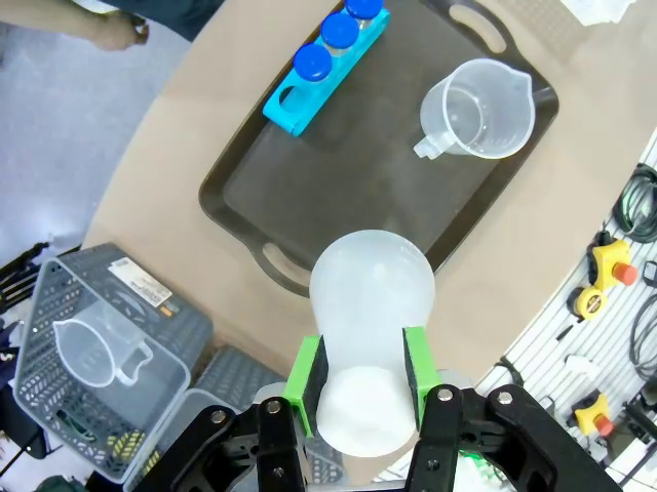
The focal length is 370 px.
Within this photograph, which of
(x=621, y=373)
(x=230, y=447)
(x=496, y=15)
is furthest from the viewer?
(x=621, y=373)

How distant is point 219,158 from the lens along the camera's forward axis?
0.404m

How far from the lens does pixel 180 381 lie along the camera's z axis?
0.500 meters

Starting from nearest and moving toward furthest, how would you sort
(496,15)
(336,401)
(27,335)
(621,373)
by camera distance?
(336,401)
(496,15)
(27,335)
(621,373)

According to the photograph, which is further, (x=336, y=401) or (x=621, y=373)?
(x=621, y=373)

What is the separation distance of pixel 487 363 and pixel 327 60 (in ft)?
1.498

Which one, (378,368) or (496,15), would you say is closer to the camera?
(378,368)

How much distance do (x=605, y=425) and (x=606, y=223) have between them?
0.437m

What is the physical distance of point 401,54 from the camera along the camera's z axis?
1.296ft

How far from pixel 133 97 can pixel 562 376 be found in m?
1.666

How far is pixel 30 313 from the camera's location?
0.360 metres

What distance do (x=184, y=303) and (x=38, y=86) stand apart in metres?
1.627

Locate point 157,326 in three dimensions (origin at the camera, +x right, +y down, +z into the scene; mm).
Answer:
(-196, 85, 388)

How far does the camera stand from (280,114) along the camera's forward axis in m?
0.364

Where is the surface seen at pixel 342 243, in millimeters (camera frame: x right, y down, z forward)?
(7, -5, 224)

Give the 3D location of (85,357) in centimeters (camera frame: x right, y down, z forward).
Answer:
(-33.5, 14.5, 42.0)

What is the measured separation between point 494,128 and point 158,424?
53.5cm

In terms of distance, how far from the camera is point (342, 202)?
443mm

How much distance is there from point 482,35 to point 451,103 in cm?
10.4

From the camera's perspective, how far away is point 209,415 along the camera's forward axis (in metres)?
0.106

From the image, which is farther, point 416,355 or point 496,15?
point 496,15

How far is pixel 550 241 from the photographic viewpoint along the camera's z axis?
1.494 feet

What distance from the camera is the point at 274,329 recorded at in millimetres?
493
